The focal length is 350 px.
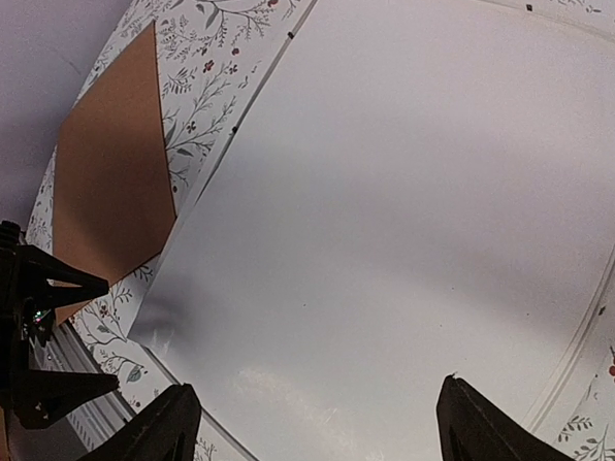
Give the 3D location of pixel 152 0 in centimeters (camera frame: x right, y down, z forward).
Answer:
(-28.5, -41.7, 50.4)

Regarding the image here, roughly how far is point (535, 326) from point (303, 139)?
21.6cm

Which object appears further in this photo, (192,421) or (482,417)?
(192,421)

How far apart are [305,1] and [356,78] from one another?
12.5 centimetres

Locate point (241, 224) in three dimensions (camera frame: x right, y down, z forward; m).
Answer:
(-0.054, -0.005, 0.286)

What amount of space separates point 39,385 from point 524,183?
0.34 metres

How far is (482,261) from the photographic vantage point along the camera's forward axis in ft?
0.65

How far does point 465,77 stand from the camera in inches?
8.77

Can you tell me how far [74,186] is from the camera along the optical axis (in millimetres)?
466

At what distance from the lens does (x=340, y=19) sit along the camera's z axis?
28.5 cm

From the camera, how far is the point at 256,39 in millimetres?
334

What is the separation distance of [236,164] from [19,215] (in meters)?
0.61

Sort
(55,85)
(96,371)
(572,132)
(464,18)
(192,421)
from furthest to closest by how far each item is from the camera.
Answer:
(55,85) > (96,371) > (464,18) > (572,132) > (192,421)

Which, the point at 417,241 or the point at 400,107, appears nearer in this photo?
the point at 417,241

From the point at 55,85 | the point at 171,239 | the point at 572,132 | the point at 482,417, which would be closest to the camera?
the point at 482,417

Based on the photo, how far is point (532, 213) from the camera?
0.612ft

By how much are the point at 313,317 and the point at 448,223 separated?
4.35 inches

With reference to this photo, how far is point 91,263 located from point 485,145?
0.45m

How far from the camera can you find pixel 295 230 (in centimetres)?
26.4

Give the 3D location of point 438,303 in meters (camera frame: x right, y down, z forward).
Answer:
(0.080, 0.045, 0.203)

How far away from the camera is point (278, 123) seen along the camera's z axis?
28.8 centimetres

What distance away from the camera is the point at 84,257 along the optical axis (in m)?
0.41

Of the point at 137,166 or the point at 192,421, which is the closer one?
the point at 192,421
